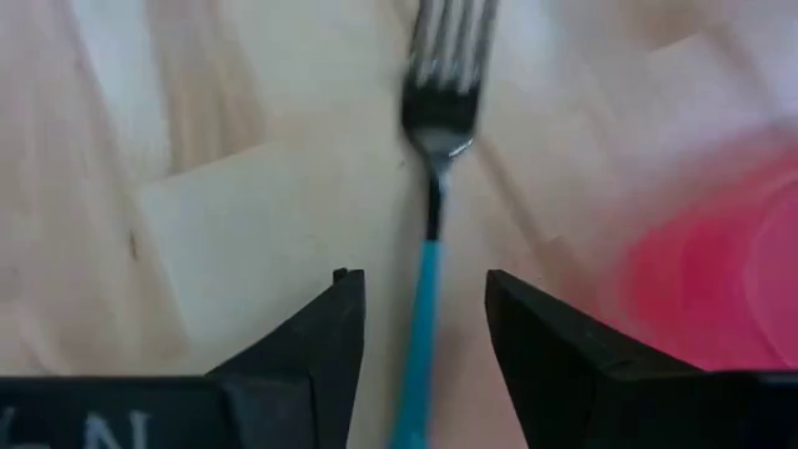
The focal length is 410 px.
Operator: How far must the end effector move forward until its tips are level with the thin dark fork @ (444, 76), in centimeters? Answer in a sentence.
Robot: Ignoring sideways offset, the thin dark fork @ (444, 76) is ahead of the fingertips along the approach axis by 3.7 cm.
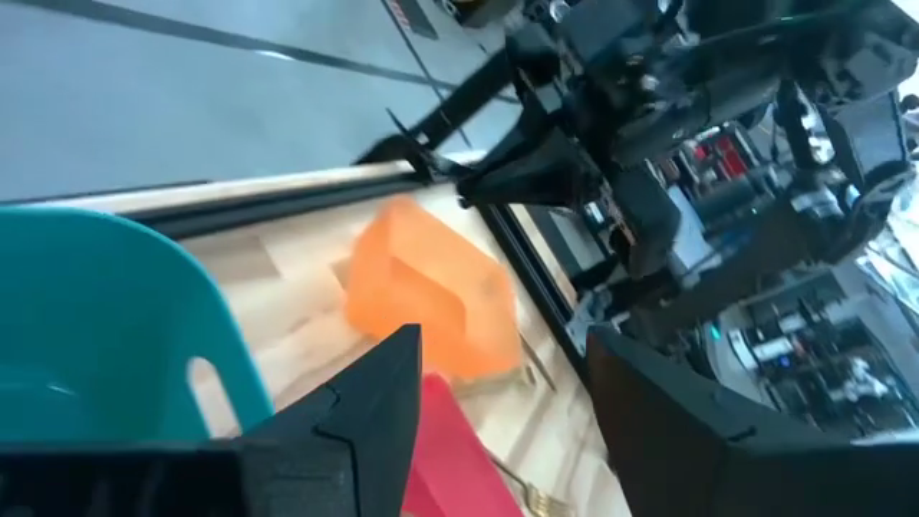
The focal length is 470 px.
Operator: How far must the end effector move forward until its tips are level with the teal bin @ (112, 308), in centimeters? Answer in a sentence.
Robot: Ignoring sideways offset, the teal bin @ (112, 308) is ahead of the fingertips along the approach axis by 9.0 cm.
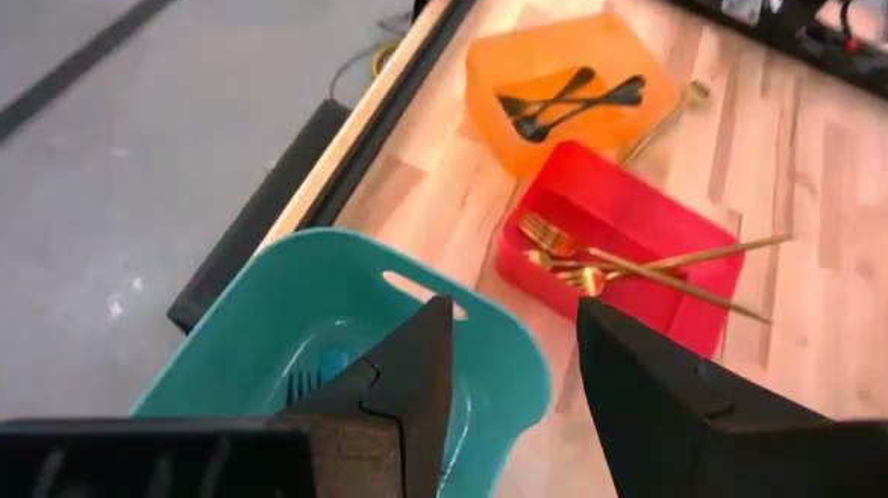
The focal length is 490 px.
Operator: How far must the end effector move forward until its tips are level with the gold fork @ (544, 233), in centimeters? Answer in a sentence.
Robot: Ignoring sideways offset, the gold fork @ (544, 233) is ahead of the fingertips along the approach axis by 32.7 cm.
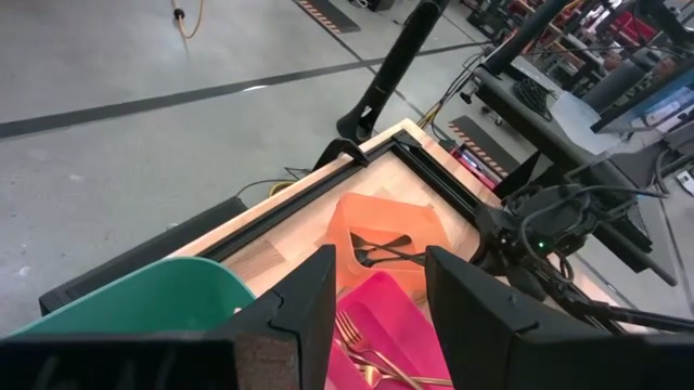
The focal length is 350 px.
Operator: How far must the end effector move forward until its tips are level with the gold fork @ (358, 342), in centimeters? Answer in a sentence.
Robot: Ignoring sideways offset, the gold fork @ (358, 342) is ahead of the fingertips along the approach axis by 25.9 cm.
